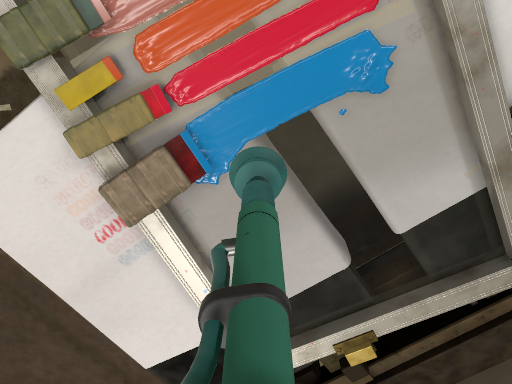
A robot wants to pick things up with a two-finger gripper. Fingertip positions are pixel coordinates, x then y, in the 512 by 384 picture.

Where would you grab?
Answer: [[109, 93], [136, 139]]

